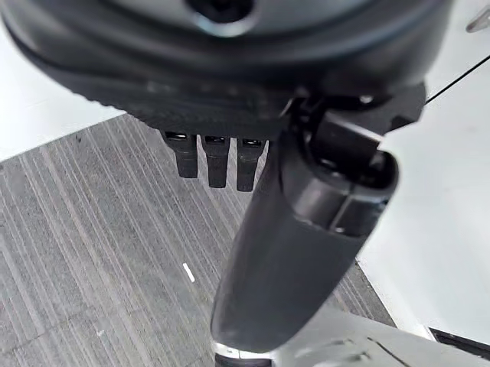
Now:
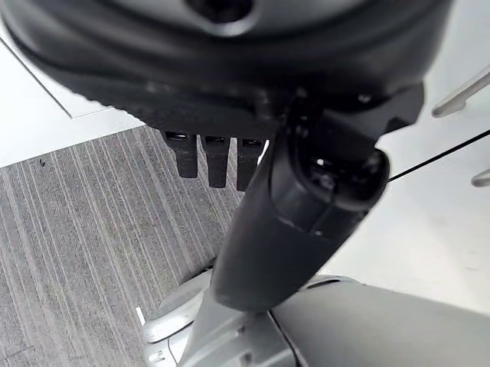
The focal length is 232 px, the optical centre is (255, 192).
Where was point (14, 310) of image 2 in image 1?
[71, 275]
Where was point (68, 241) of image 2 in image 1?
[113, 209]
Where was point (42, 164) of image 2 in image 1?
[78, 140]
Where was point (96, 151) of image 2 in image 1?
[127, 124]
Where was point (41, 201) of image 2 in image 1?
[83, 174]
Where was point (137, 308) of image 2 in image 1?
[184, 264]
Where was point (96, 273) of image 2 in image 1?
[143, 236]
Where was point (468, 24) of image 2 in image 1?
out of view
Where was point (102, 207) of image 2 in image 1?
[140, 177]
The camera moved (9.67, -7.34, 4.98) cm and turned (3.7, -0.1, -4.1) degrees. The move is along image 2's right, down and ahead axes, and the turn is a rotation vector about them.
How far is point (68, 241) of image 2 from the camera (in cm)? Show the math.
In image 1: (113, 209)
Lens distortion: small
With the camera's turn undone = (113, 209) rotated by (-3.7, 0.1, 4.1) degrees = (111, 214)
Disparity in x = 111 - 68 = 43 px
Pixels from centre = 111 - 255 = -144 px
Depth = (focal length · move right - pixels from centre · move ahead) / disparity = (232 · 9.67 - (-144) · 4.98) / 43 = (2243.44 - (-717.12)) / 43 = 2960.56 / 43 = 68.9 cm
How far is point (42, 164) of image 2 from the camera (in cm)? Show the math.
In image 1: (78, 140)
Lens distortion: small
With the camera's turn undone = (78, 140) rotated by (-3.7, 0.1, 4.1) degrees = (85, 143)
Disparity in x = 85 - 42 = 43 px
Pixels from centre = 85 - 255 = -170 px
Depth = (focal length · move right - pixels from centre · move ahead) / disparity = (232 · 9.67 - (-170) · 4.98) / 43 = (2243.44 - (-846.6)) / 43 = 3090.04 / 43 = 71.9 cm
